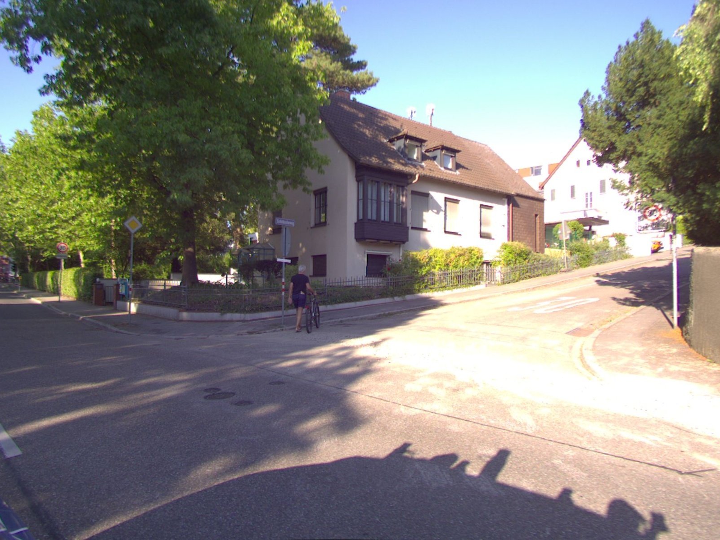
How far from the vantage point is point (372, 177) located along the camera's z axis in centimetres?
2053

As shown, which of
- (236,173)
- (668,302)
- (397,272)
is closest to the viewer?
(668,302)

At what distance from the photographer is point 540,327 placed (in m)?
10.8

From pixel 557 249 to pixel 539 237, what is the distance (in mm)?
2440

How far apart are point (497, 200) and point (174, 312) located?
66.7ft

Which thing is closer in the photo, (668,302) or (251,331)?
(251,331)

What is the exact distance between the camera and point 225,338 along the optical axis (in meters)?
11.1

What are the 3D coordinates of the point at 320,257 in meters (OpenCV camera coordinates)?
(-1.96, -0.61, 22.16)

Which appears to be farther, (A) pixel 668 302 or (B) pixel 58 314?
(B) pixel 58 314

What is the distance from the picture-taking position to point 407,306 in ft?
54.8

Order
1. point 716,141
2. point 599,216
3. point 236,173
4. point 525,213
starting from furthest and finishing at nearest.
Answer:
point 599,216
point 525,213
point 236,173
point 716,141

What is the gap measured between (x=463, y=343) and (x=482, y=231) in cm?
1865

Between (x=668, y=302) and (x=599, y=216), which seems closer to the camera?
(x=668, y=302)

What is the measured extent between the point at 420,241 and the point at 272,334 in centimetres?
1315

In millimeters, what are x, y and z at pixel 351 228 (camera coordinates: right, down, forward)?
(-415, -1853, 20515)

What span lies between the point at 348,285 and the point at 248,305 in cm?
675

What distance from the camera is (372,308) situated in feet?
54.3

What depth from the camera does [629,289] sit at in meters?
17.6

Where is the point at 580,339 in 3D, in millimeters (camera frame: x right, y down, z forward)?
(4630, 1410, 9695)

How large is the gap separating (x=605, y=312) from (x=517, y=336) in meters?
4.27

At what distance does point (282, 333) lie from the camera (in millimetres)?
11835

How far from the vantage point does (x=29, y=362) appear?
7.42 metres

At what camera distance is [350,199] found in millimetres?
20574
